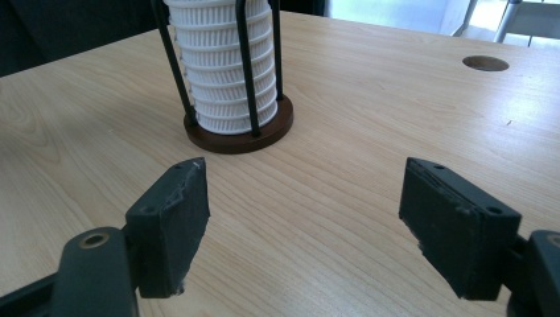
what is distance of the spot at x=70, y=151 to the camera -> I'd say 27.2 cm.
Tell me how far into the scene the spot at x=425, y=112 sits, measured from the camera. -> Approximately 28.0 cm.
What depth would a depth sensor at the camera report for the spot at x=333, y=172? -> Roughly 22.4 cm.
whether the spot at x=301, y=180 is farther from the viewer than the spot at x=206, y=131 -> Nope.
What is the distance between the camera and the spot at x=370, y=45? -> Depth: 42.3 cm.
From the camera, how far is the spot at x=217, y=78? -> Estimated at 21.2 cm.
